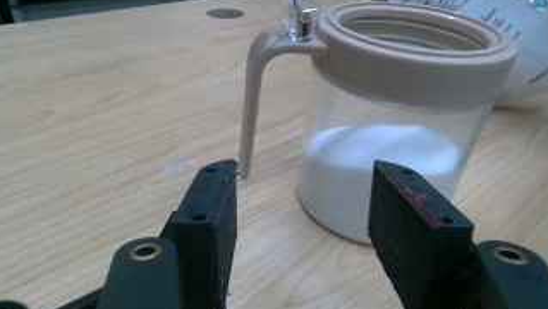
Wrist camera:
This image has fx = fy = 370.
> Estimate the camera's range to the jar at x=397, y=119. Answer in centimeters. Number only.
14.1
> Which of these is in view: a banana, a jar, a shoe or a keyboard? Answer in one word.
Jar
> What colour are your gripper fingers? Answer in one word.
Black
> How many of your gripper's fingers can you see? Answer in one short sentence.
I can see two gripper fingers.
